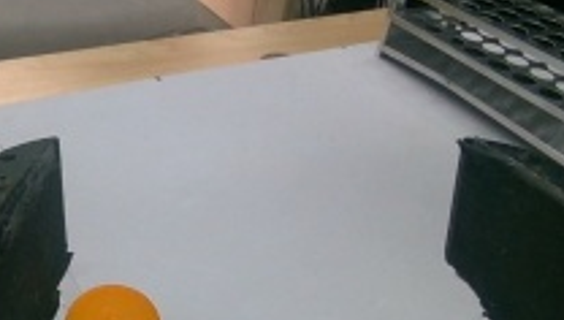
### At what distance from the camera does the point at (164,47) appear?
546 millimetres.

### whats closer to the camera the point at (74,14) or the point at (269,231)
The point at (269,231).

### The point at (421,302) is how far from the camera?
321 millimetres.

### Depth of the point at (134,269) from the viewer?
293 millimetres.

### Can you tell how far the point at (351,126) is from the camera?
457 millimetres.

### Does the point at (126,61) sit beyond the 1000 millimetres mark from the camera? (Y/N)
N.

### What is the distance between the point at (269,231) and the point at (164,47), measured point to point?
273 millimetres.

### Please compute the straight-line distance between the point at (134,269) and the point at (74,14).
1994 millimetres.

